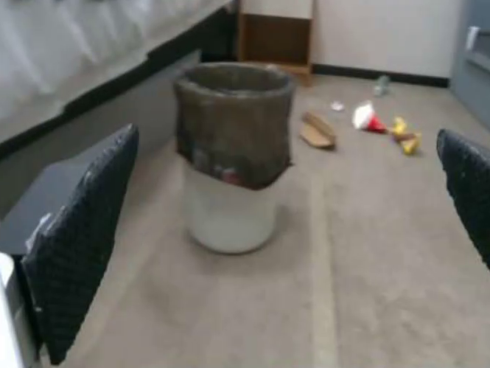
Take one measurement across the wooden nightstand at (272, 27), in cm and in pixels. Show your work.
Physical size ≈ 39.5 cm
Edges: (238, 25), (313, 30)
Apparent size = √((313 - 238)² + (30 - 25)²) = 75 px
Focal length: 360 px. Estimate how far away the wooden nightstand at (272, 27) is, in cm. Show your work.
Distance from the camera = focal length · physical size / apparent size = 360 · 39.5 / 75 = 189.6 cm
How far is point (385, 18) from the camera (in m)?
1.990
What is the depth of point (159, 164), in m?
1.051
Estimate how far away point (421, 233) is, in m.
0.826
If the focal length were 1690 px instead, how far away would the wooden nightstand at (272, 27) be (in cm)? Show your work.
Distance from the camera = focal length · physical size / apparent size = 1690 · 39.5 / 75 = 890.1 cm
